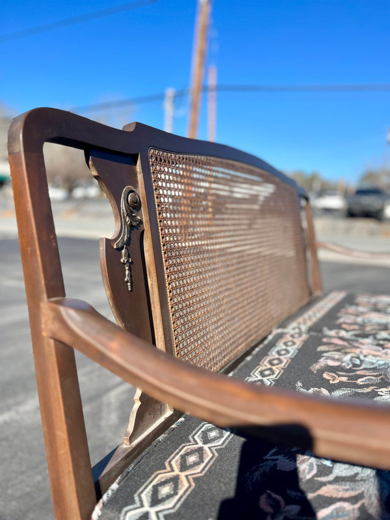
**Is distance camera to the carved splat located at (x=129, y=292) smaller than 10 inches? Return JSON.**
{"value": false}

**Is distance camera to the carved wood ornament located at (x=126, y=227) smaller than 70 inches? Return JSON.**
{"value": true}

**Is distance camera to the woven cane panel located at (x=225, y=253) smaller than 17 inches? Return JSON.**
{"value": false}

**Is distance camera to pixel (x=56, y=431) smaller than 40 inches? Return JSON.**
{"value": true}

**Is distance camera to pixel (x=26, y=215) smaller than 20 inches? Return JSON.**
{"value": false}

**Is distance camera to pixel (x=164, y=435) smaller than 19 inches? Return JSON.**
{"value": false}

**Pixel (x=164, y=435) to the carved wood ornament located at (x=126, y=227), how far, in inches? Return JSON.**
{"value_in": 12.0}

